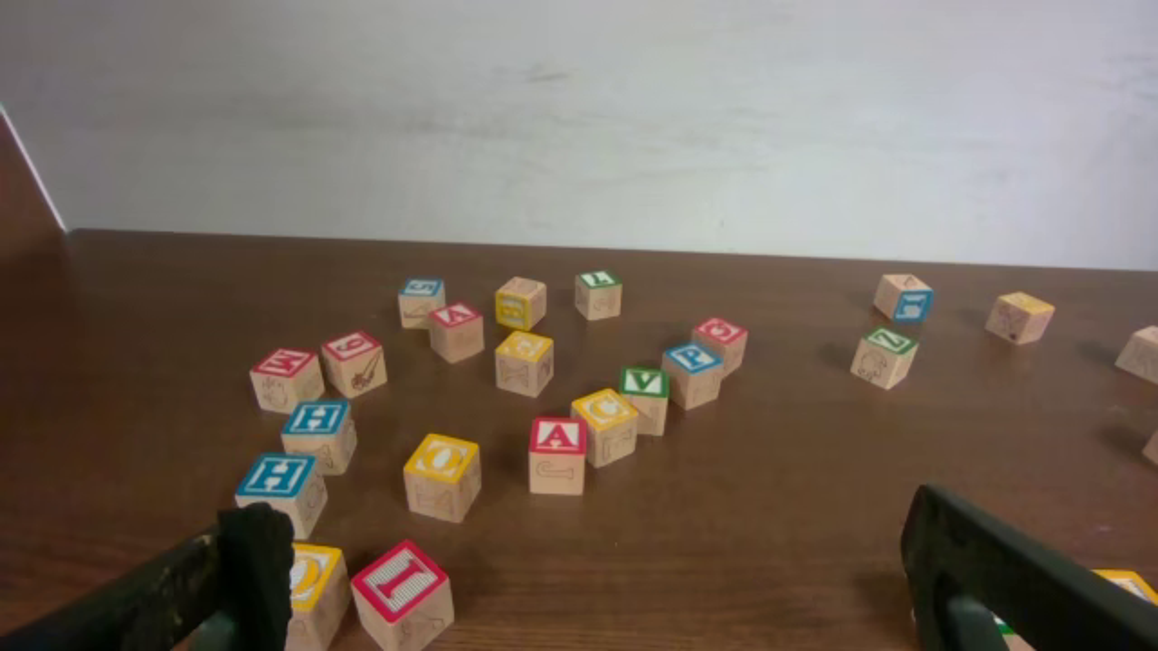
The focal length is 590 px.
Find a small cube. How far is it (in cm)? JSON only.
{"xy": [286, 380], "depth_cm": 36.0}
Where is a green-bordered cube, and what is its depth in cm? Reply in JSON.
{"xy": [597, 283], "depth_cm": 48.6}
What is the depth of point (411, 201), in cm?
60.4
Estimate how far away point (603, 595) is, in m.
0.272
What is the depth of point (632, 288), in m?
0.544
